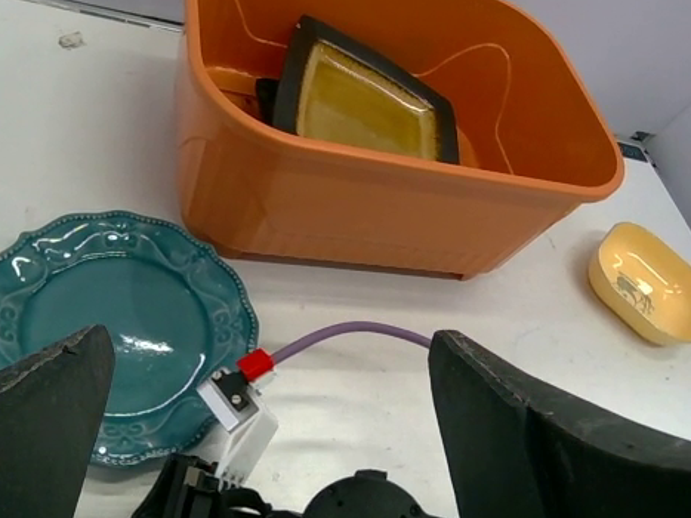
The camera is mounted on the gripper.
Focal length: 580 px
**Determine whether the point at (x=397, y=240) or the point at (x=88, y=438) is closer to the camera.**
the point at (x=88, y=438)

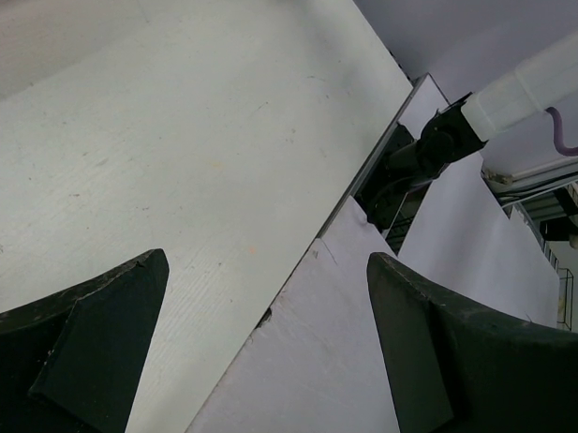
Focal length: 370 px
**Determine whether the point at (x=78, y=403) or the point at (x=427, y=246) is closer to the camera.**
the point at (x=78, y=403)

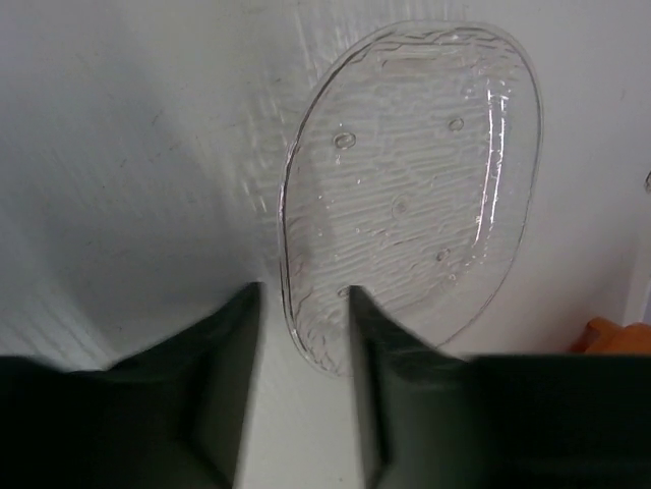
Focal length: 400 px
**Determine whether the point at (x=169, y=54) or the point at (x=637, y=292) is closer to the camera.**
the point at (x=169, y=54)

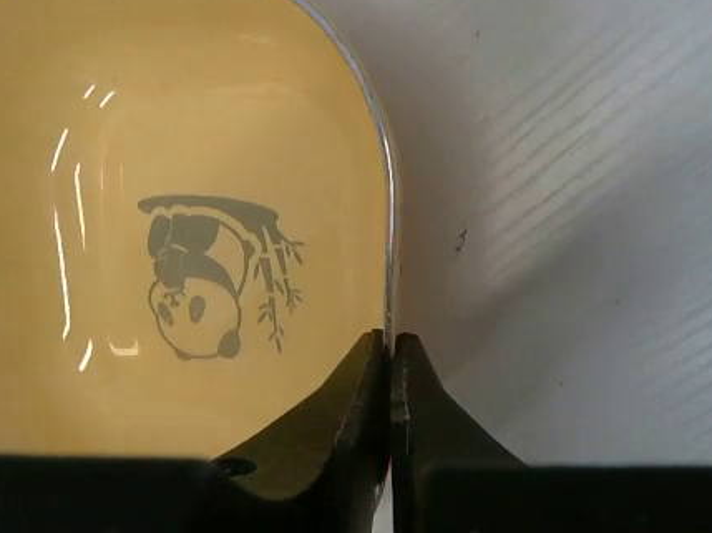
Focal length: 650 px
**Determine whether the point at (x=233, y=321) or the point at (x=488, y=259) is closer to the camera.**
the point at (x=488, y=259)

